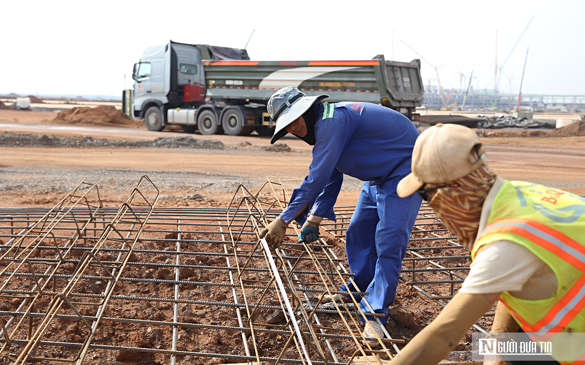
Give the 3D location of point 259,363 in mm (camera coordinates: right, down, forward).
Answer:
(-164, 900, 2251)

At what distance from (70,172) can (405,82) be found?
32.4 feet

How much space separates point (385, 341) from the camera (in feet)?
9.00

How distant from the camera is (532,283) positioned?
1321 millimetres

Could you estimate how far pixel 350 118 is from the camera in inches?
120

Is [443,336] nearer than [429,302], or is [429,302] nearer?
[443,336]

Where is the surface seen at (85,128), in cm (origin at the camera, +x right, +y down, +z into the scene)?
(-906, -236, 1972)

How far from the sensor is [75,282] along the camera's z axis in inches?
107

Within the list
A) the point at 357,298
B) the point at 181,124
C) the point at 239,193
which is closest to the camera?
the point at 357,298

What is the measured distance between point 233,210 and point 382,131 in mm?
3119

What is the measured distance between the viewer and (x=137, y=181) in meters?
8.20

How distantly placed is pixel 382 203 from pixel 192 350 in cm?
164

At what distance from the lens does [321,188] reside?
2957mm

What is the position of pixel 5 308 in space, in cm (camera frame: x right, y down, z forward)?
(-218, 96, 343)

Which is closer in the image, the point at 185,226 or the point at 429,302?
the point at 429,302

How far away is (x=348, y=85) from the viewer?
13943 millimetres

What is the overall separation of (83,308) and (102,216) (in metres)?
1.47

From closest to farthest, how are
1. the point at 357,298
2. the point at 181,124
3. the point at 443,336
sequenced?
the point at 443,336 → the point at 357,298 → the point at 181,124

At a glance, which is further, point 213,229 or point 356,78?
point 356,78

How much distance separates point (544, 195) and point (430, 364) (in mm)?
619

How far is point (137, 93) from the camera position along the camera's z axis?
17.9 meters

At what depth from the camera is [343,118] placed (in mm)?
2999

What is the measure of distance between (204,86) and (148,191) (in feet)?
36.3
